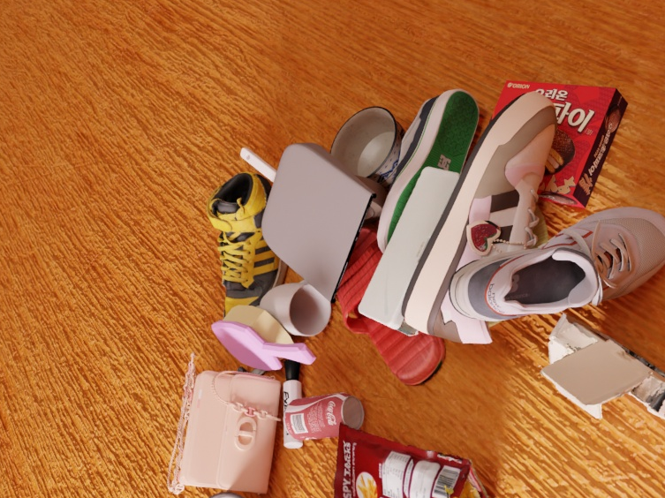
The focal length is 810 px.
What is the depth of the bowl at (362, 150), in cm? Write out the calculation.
Edge pixels: (382, 107), (357, 176)
True size across the line of sight ≈ 10.1 cm
Apparent size = √((382 - 357)² + (176 - 107)²) = 73 px
Depth = focal length · true size / apparent size = 810 · 10.1 / 73 = 112.1 cm
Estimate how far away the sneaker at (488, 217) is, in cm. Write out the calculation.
Edge pixels: (545, 97), (437, 336)
True size across the line of sight ≈ 28.6 cm
Apparent size = √((545 - 437)² + (336 - 97)²) = 262 px
Depth = focal length · true size / apparent size = 810 · 28.6 / 262 = 88.4 cm
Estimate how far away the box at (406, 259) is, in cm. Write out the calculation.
Edge pixels: (429, 166), (385, 325)
True size across the line of sight ≈ 19.6 cm
Apparent size = √((429 - 385)² + (325 - 166)²) = 165 px
Depth = focal length · true size / apparent size = 810 · 19.6 / 165 = 96.2 cm
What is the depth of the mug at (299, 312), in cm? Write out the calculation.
Edge pixels: (273, 287), (322, 331)
True size across the line of sight ≈ 9.1 cm
Apparent size = √((322 - 273)² + (331 - 287)²) = 66 px
Depth = focal length · true size / apparent size = 810 · 9.1 / 66 = 111.7 cm
